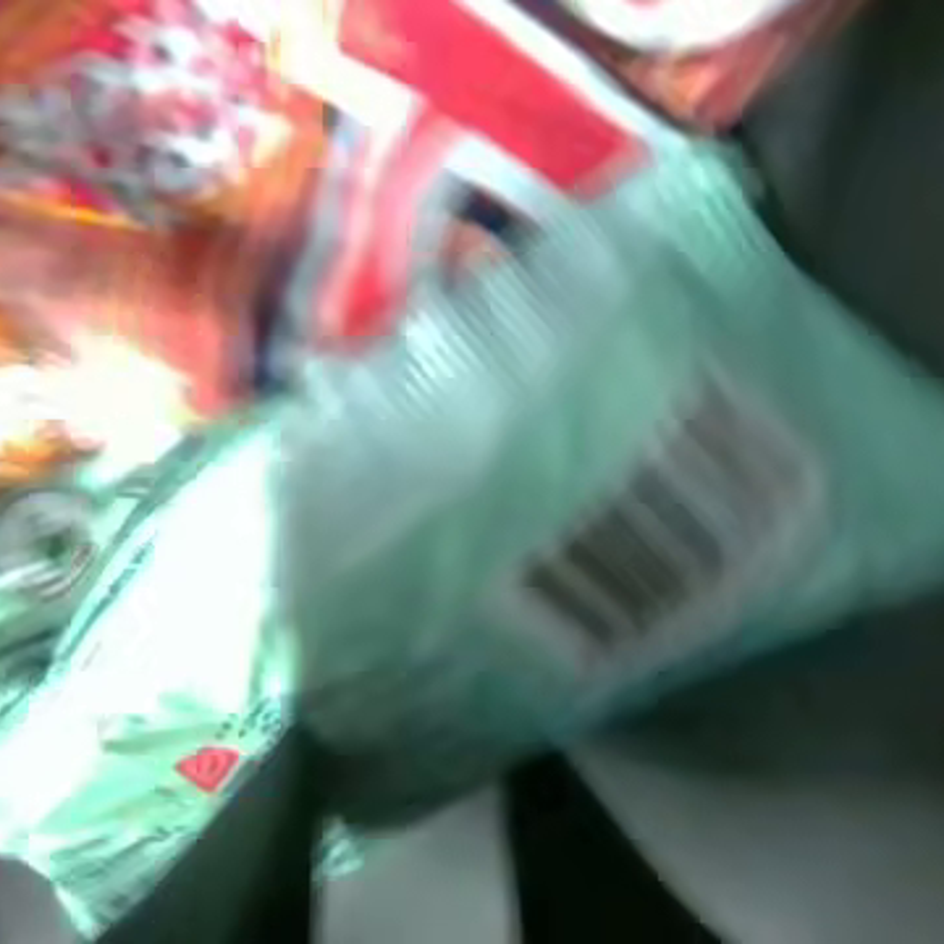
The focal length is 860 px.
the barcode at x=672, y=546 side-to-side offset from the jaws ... 29 millimetres to the right
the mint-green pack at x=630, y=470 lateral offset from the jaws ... 24 millimetres to the right
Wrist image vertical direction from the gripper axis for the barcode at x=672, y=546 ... up
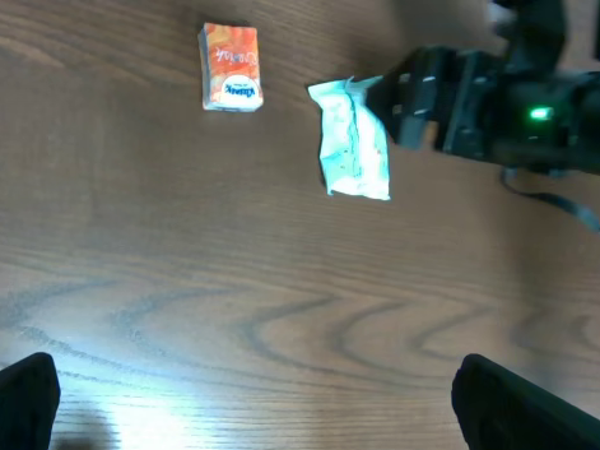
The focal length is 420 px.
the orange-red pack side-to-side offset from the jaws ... 20 millimetres to the left
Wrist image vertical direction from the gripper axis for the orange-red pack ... up
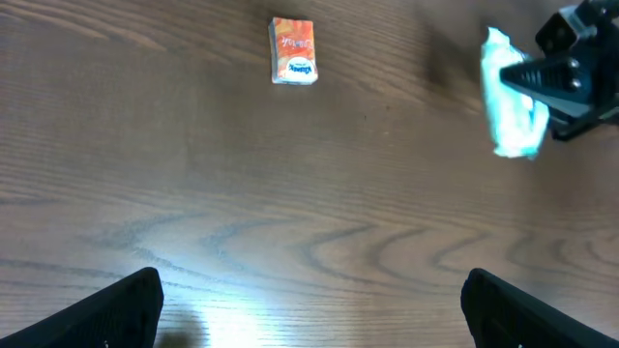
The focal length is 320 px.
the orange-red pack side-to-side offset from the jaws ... 25 millimetres to the left
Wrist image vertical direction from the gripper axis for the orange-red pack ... up
